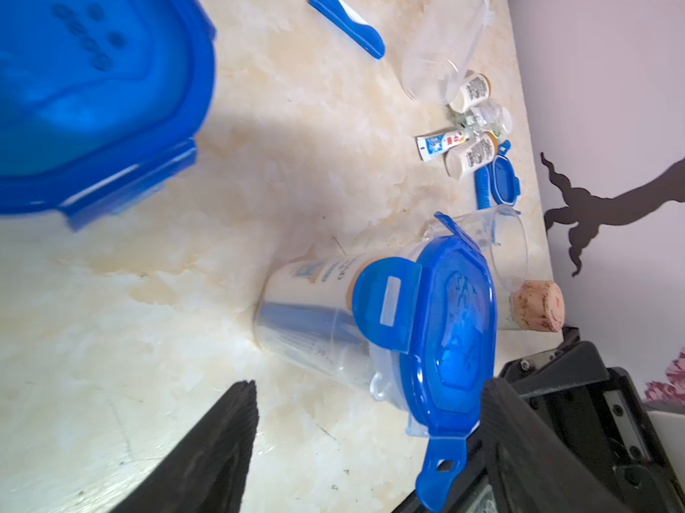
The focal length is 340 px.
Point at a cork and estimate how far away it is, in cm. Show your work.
Pixel: (536, 301)
Endpoints: (511, 306), (563, 306)
Span in pixels = 563 - 511 = 52 px
Actual span ~ 5.4 cm
Distance from the camera = focal length * actual span / span in pixels = 340 * 5.4 / 52 = 35.3 cm
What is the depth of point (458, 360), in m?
0.16
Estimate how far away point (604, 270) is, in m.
0.68
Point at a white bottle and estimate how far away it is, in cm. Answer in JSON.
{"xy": [473, 154], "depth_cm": 45.5}
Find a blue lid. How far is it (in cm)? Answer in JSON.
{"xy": [48, 63], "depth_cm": 7.3}
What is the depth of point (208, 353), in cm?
22.1
